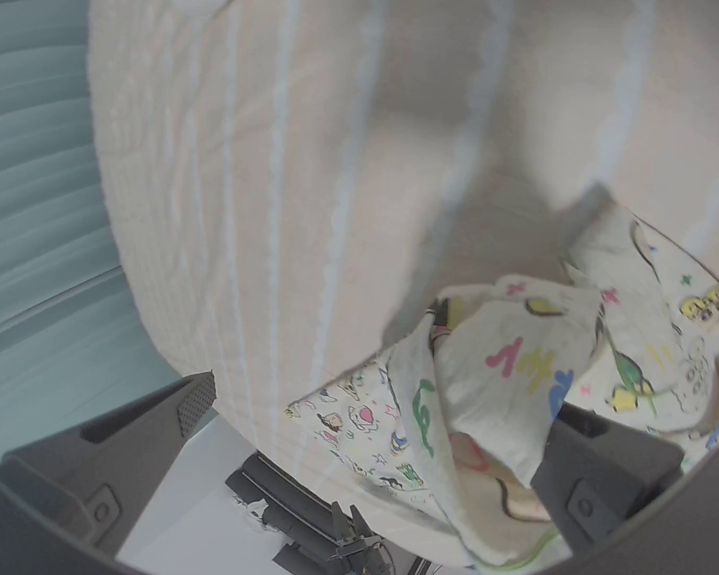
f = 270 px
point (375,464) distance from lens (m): 0.41
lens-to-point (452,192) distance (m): 0.16
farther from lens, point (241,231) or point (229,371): point (229,371)
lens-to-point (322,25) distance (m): 0.14
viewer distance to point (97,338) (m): 1.01
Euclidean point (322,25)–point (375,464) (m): 0.55
